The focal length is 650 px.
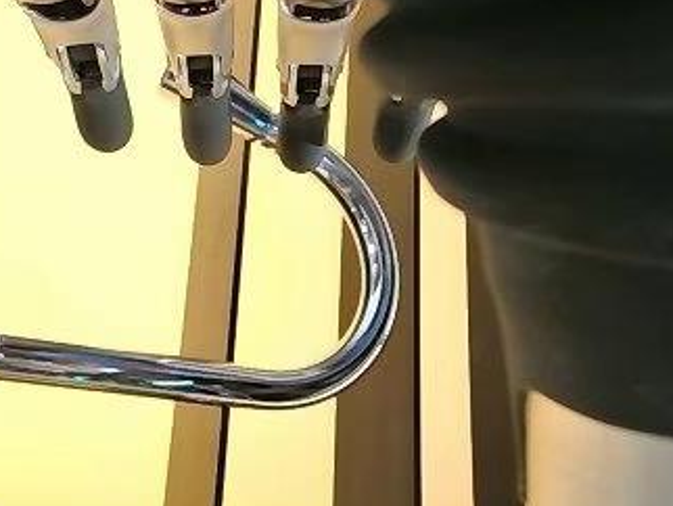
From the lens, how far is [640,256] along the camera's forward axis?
68 mm

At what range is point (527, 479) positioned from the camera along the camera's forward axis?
91mm

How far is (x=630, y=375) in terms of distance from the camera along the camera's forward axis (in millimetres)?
76

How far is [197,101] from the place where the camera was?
0.17 meters

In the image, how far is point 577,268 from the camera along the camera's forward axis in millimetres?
72

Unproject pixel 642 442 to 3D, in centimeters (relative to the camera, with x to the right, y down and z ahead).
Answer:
(3.3, 2.1, 7.9)

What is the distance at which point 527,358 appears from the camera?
81 mm

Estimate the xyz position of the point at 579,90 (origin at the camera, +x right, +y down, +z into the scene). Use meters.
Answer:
(0.020, -0.013, 0.061)

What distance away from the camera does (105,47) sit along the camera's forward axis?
143 millimetres

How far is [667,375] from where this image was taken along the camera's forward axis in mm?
74

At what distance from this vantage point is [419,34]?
0.06 metres

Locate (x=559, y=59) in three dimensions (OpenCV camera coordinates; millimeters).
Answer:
(18, -16, 59)
